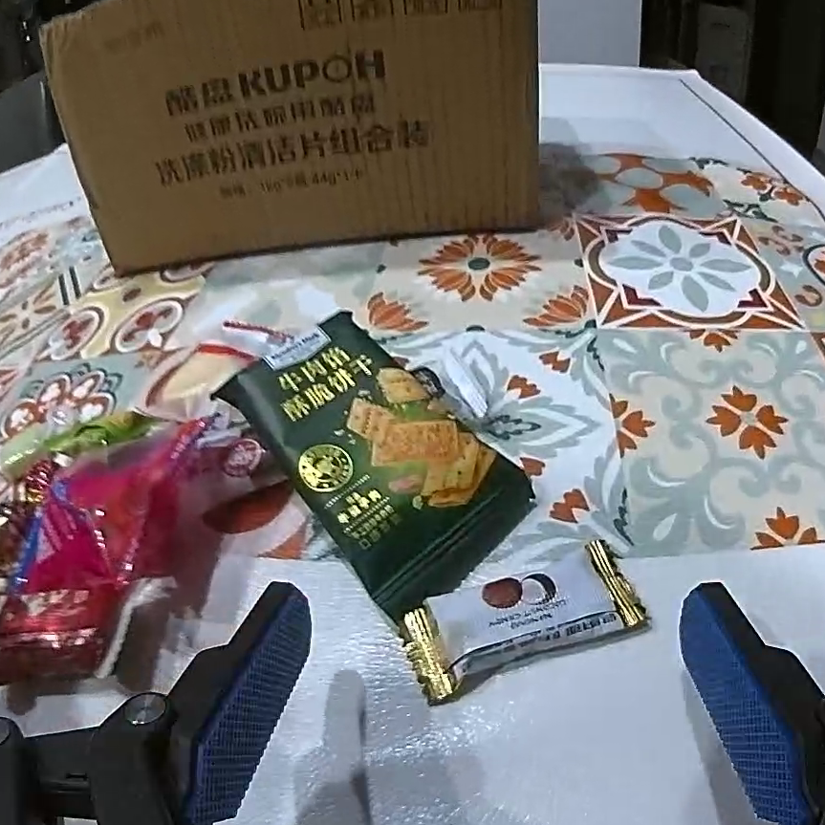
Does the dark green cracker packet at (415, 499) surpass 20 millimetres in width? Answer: Yes.
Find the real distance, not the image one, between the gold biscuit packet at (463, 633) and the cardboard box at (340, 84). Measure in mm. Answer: The distance is about 215 millimetres.
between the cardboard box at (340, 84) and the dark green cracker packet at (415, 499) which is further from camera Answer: The cardboard box, I'd say.
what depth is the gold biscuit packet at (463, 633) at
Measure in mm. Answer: Estimated at 131 millimetres.
